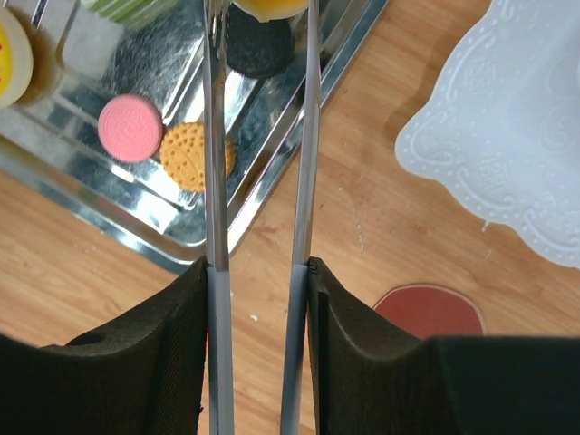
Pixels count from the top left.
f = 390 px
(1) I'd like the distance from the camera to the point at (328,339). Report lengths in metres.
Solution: roughly 0.086 metres
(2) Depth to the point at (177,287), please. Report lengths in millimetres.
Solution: roughly 109 millimetres
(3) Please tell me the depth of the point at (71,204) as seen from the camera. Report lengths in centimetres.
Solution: roughly 28.1 centimetres
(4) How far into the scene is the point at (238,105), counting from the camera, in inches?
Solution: roughly 10.3 inches
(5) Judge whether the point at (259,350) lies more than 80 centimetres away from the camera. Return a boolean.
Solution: false
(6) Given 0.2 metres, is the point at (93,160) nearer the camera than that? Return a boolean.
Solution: false
